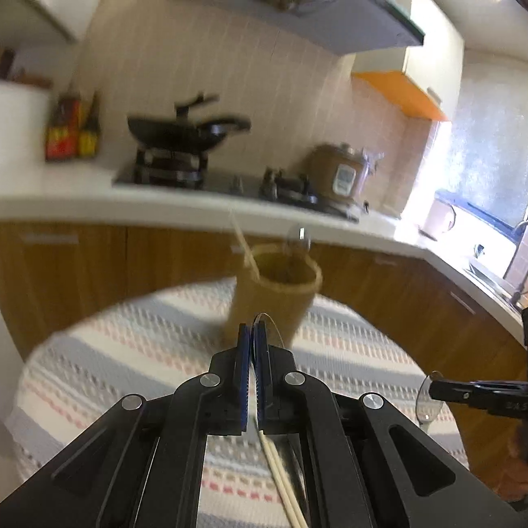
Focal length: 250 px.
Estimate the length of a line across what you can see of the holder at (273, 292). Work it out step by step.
Real span ≈ 8.4 cm
Edges: (235, 288), (308, 307)
Span in pixels = √((308 - 235)² + (307 - 288)²) = 75 px
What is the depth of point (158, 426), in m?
0.063
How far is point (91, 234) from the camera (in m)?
0.426
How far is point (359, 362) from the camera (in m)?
0.354
